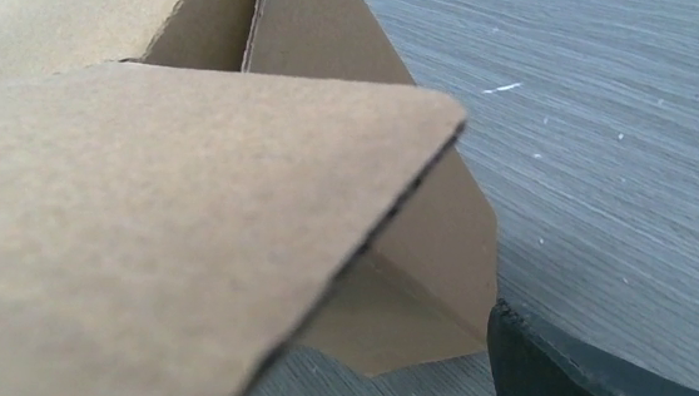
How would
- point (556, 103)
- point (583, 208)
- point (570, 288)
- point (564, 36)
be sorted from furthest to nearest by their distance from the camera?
point (564, 36) > point (556, 103) > point (583, 208) > point (570, 288)

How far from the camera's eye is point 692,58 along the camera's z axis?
28.7cm

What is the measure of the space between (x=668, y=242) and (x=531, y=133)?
0.100 meters

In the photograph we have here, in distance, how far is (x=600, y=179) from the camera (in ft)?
0.894

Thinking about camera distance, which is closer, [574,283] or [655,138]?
[574,283]

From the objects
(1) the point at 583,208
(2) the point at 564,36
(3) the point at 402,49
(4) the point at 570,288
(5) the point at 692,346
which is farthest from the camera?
(3) the point at 402,49

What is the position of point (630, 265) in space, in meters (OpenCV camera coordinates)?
(0.128, 0.030, 0.240)

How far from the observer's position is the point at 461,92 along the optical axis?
1.173 ft

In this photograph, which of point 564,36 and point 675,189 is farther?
point 564,36

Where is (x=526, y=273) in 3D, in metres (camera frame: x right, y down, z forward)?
(0.088, 0.037, 0.263)

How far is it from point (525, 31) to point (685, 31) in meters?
0.094

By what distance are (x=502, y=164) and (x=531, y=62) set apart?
0.259ft

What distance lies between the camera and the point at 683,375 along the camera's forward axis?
20.5cm

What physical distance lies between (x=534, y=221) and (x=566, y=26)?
142 millimetres

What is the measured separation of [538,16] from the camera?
36.2cm

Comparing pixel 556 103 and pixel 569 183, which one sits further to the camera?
pixel 556 103

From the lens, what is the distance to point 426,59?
1.290 ft

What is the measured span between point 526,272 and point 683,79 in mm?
133

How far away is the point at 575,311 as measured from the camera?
0.240 metres

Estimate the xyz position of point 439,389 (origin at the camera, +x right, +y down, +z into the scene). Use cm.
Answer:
(4.3, 9.1, 25.0)

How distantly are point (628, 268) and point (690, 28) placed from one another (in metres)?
0.150

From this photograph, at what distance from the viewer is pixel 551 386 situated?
9.7cm

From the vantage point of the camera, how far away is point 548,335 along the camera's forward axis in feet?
0.351
